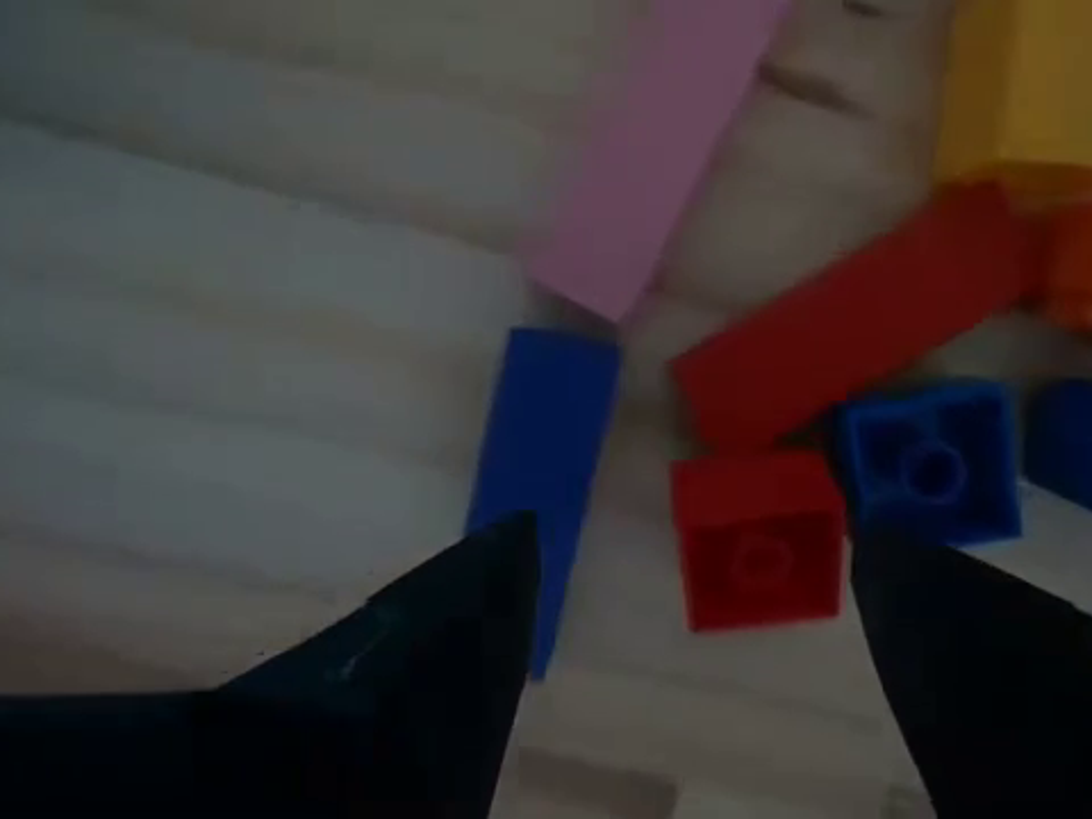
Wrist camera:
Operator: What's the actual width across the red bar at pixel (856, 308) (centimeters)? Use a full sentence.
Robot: From the image, the width of the red bar at pixel (856, 308) is estimated at 2.5 centimeters.
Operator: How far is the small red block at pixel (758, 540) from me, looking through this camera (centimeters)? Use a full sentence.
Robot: The small red block at pixel (758, 540) has a depth from the camera of 15.1 centimeters.
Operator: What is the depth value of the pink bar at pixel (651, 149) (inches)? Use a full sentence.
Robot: The z-distance from the camera to the pink bar at pixel (651, 149) is 5.9 inches.
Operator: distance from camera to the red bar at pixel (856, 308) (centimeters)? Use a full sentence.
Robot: The red bar at pixel (856, 308) lies at roughly 15.5 centimeters from the camera.
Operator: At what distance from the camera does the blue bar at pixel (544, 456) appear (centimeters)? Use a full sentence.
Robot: Along the camera's viewing axis, the blue bar at pixel (544, 456) is 15.9 centimeters out.
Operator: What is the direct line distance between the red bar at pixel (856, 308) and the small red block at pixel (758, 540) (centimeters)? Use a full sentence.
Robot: The 3D distance between the red bar at pixel (856, 308) and the small red block at pixel (758, 540) comes to 5.2 centimeters.
